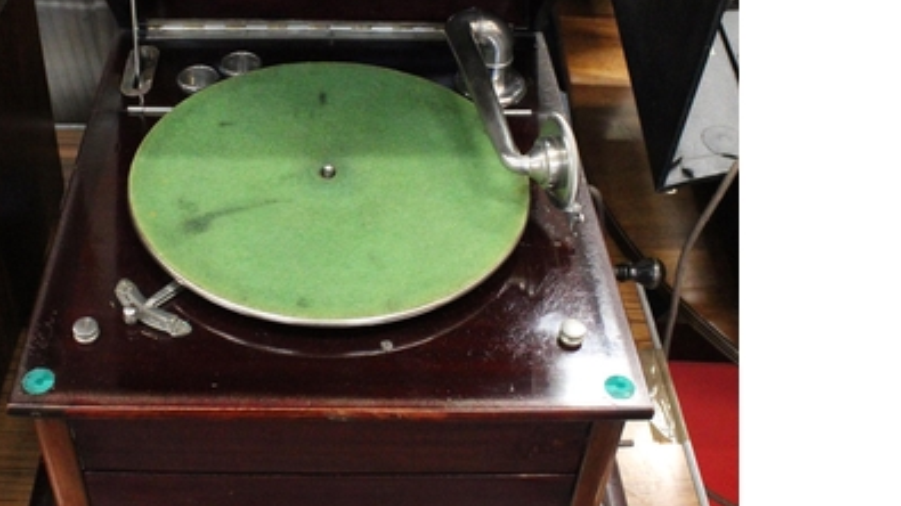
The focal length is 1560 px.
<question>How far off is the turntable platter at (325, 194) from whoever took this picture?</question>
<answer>1016 mm</answer>
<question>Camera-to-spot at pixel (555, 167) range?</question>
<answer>973 mm</answer>
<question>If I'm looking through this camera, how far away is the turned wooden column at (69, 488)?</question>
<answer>965 mm</answer>
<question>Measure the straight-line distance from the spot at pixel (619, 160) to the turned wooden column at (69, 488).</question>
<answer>628 mm</answer>
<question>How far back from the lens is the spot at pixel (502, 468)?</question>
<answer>960 mm</answer>
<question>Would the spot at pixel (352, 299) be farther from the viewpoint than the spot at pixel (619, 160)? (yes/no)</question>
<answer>No</answer>
